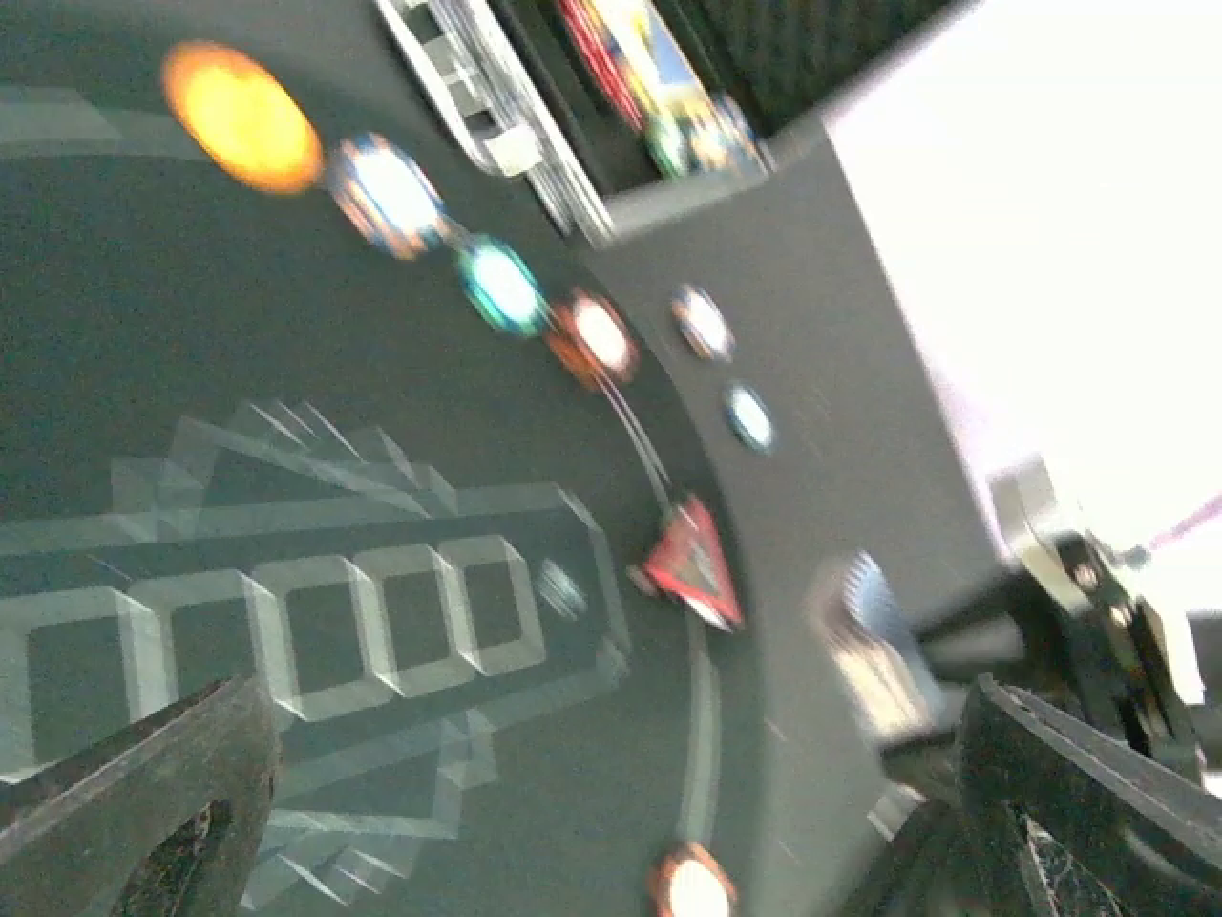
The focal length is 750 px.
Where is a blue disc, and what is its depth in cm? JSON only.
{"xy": [384, 191], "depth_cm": 32.5}
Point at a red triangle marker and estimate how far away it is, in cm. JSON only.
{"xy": [690, 568], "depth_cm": 38.0}
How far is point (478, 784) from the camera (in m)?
0.279
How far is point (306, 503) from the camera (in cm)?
26.7
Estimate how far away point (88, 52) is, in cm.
26.2
